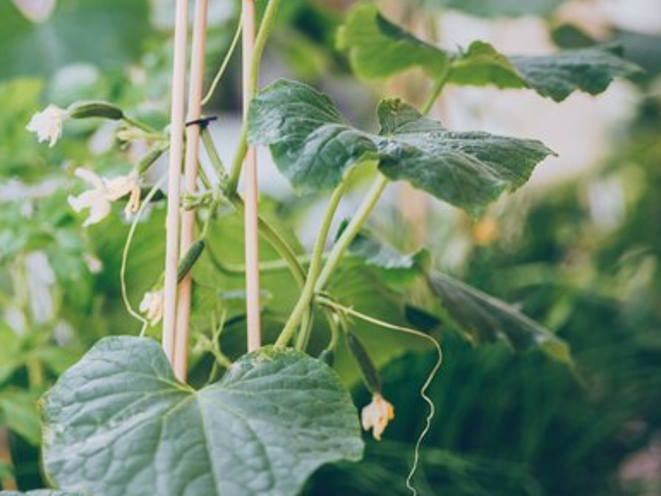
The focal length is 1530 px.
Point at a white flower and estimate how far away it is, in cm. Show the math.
Position in the image: (105, 194)
Endpoints: (71, 201), (139, 187)
Apparent size = √((139 - 71)² + (201 - 187)²) = 69 px
Actual size ≈ 3.4 cm
Distance = focal length · actual size / apparent size = 1530 · 3.4 / 69 = 75.4 cm
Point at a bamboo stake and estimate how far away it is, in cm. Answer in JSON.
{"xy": [193, 134], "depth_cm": 77.4}
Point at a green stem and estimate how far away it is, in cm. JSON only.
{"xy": [265, 35], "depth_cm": 74.7}
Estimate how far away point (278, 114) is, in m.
0.72
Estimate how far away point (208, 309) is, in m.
0.84
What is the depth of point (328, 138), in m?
0.70
